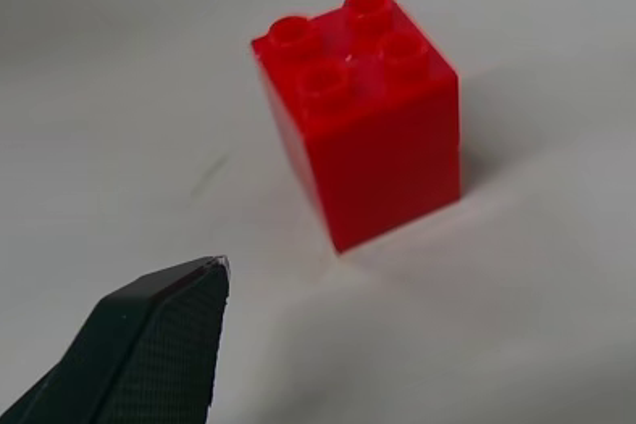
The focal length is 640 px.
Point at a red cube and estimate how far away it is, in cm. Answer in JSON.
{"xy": [362, 92], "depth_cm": 12.1}
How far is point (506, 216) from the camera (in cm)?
14.1
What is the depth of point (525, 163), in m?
0.149
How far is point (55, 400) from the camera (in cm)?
6.2
